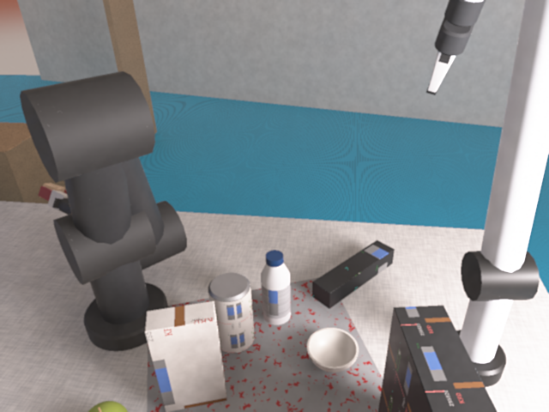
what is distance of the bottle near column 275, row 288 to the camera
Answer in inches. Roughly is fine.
28 inches
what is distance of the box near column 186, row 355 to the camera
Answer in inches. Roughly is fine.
23 inches
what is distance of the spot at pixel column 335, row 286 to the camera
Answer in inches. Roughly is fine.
31 inches
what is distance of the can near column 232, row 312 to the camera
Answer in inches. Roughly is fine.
26 inches
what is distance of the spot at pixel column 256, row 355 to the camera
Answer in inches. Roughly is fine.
28 inches
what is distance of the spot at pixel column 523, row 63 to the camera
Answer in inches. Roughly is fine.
19 inches
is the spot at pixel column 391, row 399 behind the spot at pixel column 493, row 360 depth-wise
no
